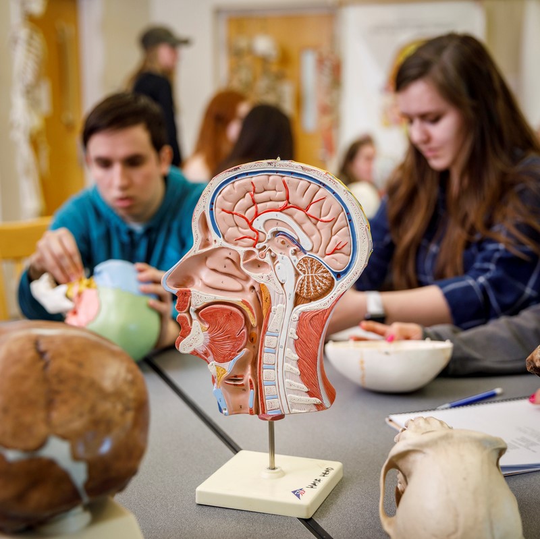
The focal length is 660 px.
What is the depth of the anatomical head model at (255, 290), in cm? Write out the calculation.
Edges: (266, 160), (266, 420)
Physical size ≈ 31.1 cm
Size in pixels = 420 - 160 = 260 px
Distance = focal length × physical size / size in pixels = 660 × 31.1 / 260 = 78.9 cm
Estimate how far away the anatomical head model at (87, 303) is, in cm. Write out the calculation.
Edges: (34, 280), (154, 347)
Physical size ≈ 26.6 cm
Size in pixels = √((154 - 34)² + (347 - 280)²) = 137 px
Distance = focal length × physical size / size in pixels = 660 × 26.6 / 137 = 128.1 cm
